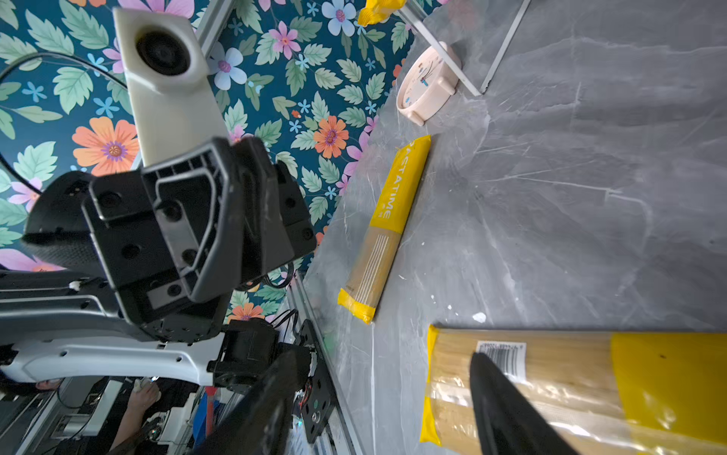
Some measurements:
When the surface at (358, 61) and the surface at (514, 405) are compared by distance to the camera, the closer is the surface at (514, 405).
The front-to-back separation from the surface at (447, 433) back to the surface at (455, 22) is 30.7 centimetres.
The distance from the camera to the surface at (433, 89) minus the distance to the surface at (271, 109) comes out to -21.3 centimetres.
